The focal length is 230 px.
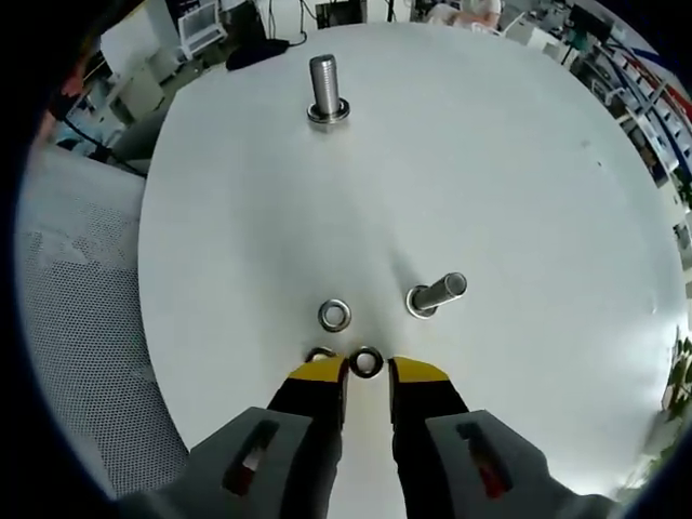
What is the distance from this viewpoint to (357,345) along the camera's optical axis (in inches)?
5.00

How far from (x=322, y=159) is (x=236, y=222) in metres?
0.082

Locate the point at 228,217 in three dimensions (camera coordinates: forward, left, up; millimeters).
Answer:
(152, 104, 30)

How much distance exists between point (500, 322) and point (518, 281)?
1.33 inches

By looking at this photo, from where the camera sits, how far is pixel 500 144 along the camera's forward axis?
0.574 feet

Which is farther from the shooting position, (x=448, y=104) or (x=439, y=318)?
(x=448, y=104)

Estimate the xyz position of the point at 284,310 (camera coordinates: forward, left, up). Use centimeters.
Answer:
(13.3, 4.9, -3.3)

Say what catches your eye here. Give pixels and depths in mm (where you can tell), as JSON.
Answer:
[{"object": "threaded stud", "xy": [325, 87], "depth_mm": 135}, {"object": "mesh office chair", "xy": [76, 269]}]

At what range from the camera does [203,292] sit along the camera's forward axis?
136mm

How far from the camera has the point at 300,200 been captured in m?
0.155

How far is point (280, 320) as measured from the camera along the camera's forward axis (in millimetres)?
131

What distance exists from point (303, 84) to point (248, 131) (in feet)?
0.297

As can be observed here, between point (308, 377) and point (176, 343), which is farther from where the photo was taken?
point (176, 343)

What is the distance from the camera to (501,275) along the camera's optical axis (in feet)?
0.453

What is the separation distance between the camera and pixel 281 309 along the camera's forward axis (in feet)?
0.436

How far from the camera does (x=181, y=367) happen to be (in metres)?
0.118

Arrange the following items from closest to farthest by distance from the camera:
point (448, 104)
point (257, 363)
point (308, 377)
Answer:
point (308, 377) < point (257, 363) < point (448, 104)

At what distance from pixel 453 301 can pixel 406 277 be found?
34 mm
